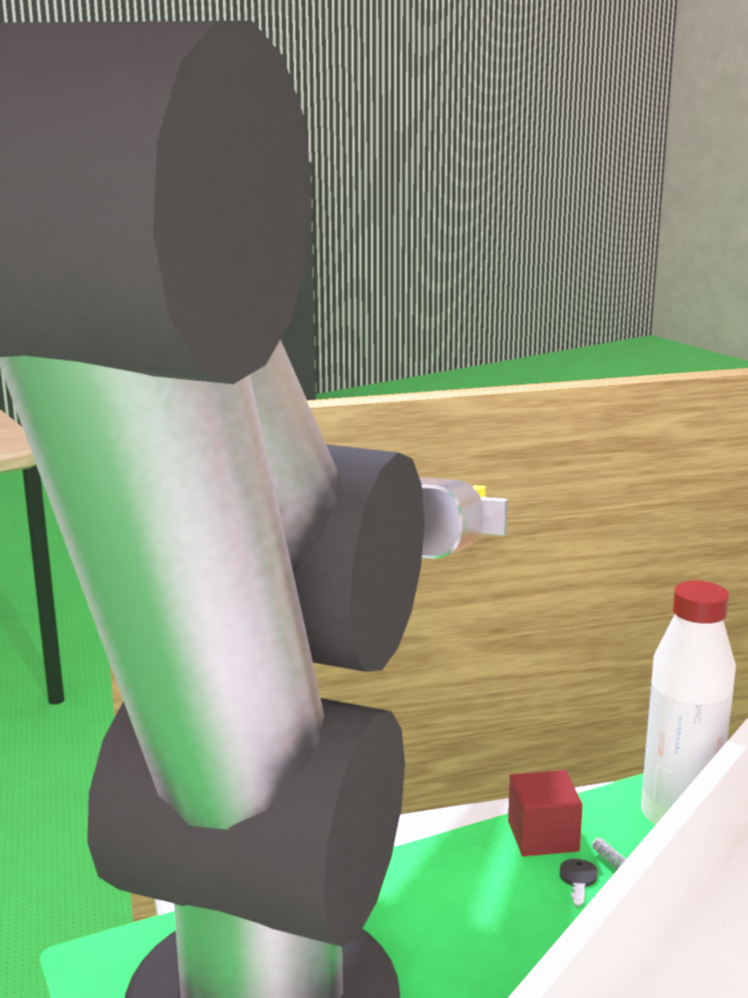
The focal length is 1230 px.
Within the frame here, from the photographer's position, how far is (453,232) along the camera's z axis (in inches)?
157.67

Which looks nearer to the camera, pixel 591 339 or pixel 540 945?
pixel 540 945

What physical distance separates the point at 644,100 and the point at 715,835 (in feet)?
13.164

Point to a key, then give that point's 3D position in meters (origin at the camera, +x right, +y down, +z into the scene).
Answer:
[578, 877], at (0.114, 0.212, 0.686)

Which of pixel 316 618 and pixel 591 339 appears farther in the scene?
pixel 591 339

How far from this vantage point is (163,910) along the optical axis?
2.186 feet

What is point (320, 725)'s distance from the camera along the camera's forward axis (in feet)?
1.621

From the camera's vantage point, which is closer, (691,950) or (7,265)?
(7,265)

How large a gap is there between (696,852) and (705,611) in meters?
0.130

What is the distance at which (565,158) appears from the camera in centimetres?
416.5

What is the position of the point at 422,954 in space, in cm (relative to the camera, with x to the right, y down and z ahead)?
(2.5, 23.5, 63.4)

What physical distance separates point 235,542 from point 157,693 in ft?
0.234

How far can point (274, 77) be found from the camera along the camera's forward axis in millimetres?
344

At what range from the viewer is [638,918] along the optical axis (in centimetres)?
58.6

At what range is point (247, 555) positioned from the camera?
0.408 meters

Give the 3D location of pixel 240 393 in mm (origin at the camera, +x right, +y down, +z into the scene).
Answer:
(-42, -33, 383)

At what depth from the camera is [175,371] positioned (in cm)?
33.4

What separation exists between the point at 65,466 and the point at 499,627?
2.642 feet
